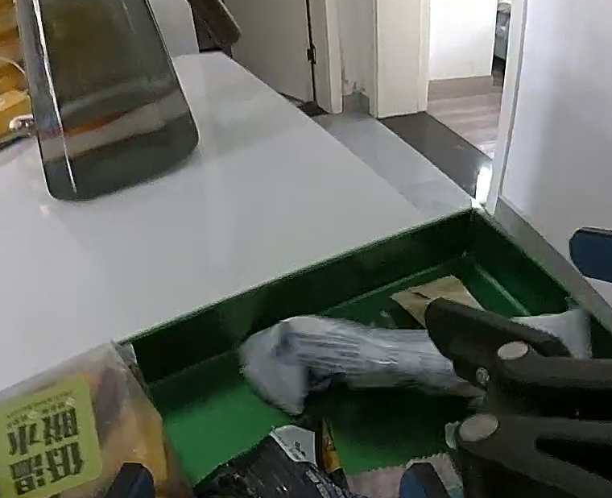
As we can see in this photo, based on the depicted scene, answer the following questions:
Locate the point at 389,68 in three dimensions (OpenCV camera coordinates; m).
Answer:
(0.387, -0.849, 2.174)

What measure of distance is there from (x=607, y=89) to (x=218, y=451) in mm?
1261

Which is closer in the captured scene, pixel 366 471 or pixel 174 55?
pixel 366 471

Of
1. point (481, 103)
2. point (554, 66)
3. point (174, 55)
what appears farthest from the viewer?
point (481, 103)

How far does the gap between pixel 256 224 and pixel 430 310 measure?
0.196m

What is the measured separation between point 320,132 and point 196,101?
6.31 inches

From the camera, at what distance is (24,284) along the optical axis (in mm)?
295

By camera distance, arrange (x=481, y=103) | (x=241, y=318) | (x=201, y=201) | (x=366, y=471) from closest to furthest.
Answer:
(x=366, y=471), (x=241, y=318), (x=201, y=201), (x=481, y=103)

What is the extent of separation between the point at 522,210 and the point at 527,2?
0.667m

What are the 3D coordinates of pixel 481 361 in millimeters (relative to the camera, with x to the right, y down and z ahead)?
(45, 27, 117)

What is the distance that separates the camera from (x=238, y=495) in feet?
0.547

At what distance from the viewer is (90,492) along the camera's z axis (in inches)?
4.81

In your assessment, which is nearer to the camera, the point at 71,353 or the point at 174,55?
the point at 71,353

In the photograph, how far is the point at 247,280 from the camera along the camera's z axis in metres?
0.282

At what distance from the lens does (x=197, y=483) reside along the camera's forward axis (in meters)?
0.176

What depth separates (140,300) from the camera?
0.274m

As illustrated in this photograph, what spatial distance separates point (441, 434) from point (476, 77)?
2.767 meters

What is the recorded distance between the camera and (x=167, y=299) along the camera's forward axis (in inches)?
10.77

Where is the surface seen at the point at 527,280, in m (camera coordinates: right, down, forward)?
(0.115, 0.013, 0.240)

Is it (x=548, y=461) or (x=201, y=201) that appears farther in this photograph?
(x=201, y=201)

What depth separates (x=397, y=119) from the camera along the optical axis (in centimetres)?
228.5

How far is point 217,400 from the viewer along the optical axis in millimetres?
212

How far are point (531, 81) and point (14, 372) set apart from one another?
1.440m
